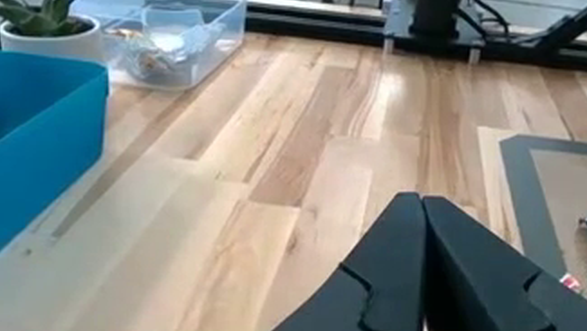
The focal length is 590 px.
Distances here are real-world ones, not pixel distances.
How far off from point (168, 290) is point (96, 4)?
0.396 m

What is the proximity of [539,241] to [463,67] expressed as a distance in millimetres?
347

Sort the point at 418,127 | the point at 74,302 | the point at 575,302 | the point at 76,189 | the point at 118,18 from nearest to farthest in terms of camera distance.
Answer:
the point at 575,302
the point at 74,302
the point at 76,189
the point at 418,127
the point at 118,18

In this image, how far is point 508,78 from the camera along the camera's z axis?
0.651 metres

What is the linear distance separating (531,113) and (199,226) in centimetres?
35.7

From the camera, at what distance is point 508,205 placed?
0.415 metres

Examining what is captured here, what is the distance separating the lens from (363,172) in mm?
456

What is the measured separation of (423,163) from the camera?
46.9 centimetres

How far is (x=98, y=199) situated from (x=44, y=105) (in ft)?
0.353

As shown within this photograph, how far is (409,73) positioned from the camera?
65.3 centimetres

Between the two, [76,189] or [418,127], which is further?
[418,127]

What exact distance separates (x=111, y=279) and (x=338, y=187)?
0.549ft

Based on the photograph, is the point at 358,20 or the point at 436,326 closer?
the point at 436,326

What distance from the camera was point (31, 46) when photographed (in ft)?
1.590

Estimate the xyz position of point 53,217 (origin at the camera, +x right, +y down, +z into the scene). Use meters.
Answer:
(-0.151, 0.032, 0.400)

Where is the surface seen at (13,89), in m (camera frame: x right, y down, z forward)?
(-0.213, -0.060, 0.480)

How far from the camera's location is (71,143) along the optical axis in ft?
1.373

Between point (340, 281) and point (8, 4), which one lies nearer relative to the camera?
point (340, 281)

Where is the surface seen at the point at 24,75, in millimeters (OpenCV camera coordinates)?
(-202, -70, 472)

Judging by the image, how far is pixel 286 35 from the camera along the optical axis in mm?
758

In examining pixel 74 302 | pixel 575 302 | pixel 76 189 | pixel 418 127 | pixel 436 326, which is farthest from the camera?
pixel 418 127

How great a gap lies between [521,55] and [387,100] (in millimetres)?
230

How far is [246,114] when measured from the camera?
543 millimetres
